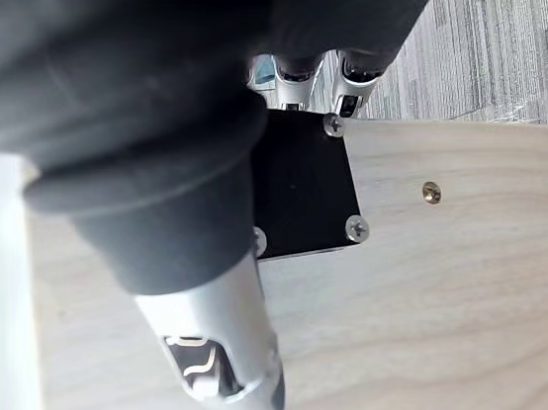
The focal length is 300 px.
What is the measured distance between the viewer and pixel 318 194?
4.27 inches

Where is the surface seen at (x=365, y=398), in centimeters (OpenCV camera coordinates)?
(3.4, 7.3, 10.9)

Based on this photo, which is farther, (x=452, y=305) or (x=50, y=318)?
(x=452, y=305)

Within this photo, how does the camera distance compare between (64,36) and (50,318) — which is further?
(50,318)

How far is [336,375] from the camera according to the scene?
0.350 ft

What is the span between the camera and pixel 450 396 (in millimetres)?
126

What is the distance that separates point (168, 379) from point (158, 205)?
0.066 metres

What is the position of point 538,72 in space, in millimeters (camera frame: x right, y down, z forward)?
(568, -283, 689)

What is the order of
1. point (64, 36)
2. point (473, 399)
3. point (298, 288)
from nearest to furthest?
point (64, 36) → point (298, 288) → point (473, 399)

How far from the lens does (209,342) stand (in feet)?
0.227

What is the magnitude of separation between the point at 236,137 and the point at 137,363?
7.7cm

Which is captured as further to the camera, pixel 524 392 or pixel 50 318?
pixel 524 392

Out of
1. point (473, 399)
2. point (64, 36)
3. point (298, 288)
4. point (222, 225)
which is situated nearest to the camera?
point (64, 36)

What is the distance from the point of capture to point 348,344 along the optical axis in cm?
11.1

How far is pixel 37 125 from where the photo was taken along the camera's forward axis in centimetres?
4.4

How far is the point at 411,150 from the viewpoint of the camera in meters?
0.140

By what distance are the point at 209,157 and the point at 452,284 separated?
129mm

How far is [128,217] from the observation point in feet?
0.178

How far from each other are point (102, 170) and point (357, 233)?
89 millimetres

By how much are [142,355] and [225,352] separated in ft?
0.116

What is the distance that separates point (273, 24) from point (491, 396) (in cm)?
17.7

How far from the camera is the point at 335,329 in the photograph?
0.359ft

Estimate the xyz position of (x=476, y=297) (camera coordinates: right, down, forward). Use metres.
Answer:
(0.094, 0.044, 0.141)
